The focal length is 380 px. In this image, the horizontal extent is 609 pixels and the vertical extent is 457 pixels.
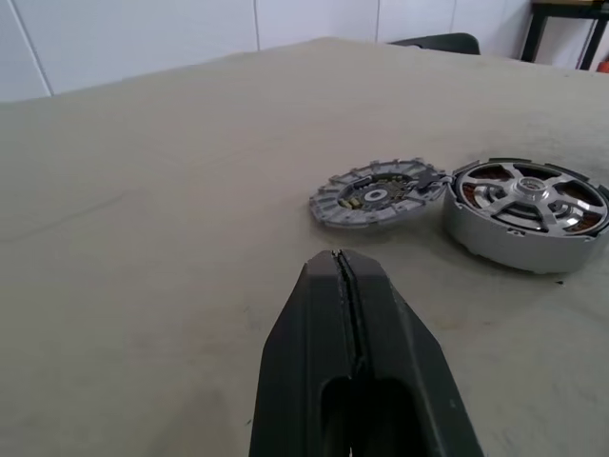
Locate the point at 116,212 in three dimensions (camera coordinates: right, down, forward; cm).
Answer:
(-13.6, -1.4, 26.6)

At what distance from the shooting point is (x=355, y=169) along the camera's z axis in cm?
28.2

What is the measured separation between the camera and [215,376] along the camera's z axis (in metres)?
0.156

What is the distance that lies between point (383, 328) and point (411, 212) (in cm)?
15.9

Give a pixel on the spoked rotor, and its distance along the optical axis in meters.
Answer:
(529, 198), 0.208 meters

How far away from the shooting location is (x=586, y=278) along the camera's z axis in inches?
7.66

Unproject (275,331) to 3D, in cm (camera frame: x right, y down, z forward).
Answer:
(-0.5, 1.9, 6.9)

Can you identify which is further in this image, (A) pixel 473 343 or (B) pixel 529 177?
(B) pixel 529 177

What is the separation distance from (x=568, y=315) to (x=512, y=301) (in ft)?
0.081

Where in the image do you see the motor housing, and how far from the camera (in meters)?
(495,242), 0.193 meters

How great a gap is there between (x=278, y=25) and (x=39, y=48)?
0.421 m

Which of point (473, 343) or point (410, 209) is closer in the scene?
point (473, 343)

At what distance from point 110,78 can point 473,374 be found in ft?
2.036

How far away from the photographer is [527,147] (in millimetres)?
331

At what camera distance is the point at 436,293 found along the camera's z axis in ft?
0.621

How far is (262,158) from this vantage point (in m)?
0.327

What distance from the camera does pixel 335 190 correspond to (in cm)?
25.9

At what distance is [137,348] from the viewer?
0.169m

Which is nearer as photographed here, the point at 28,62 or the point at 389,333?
the point at 389,333
